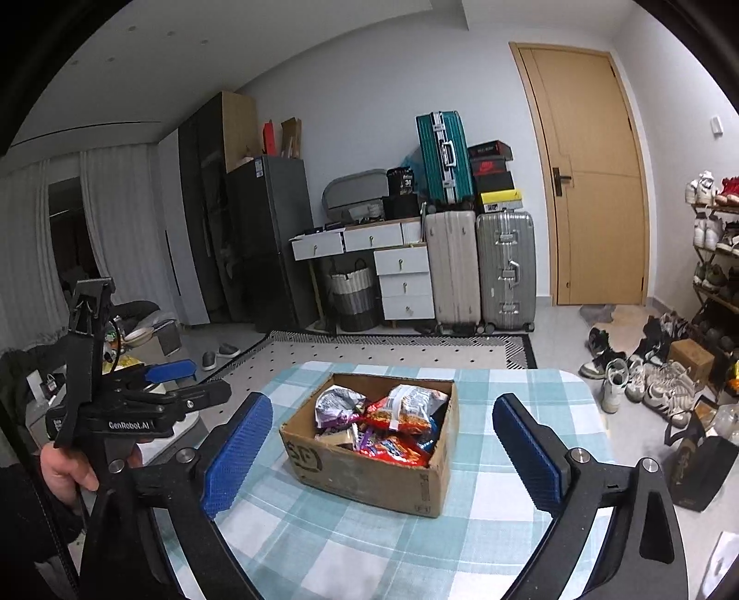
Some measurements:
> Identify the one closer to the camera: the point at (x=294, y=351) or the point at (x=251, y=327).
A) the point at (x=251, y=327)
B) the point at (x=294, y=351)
B) the point at (x=294, y=351)
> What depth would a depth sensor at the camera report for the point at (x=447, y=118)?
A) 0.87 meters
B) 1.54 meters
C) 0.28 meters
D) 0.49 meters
B) 1.54 meters
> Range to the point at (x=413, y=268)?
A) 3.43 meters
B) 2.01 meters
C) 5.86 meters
B) 2.01 meters
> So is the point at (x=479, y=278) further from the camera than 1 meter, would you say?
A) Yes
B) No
A) Yes
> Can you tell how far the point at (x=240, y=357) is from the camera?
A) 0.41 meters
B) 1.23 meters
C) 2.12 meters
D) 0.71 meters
C) 2.12 meters
